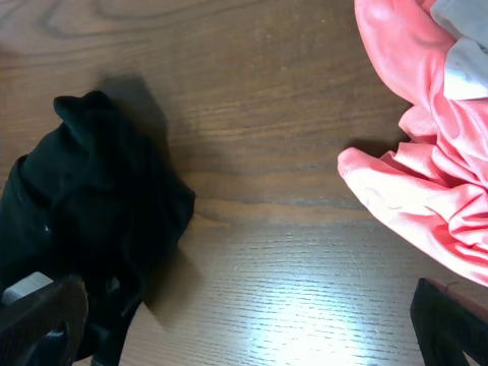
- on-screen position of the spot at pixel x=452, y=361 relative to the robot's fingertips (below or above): below
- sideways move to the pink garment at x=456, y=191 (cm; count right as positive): 13.0
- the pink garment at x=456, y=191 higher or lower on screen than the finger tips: higher
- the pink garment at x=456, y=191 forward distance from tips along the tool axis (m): 0.113
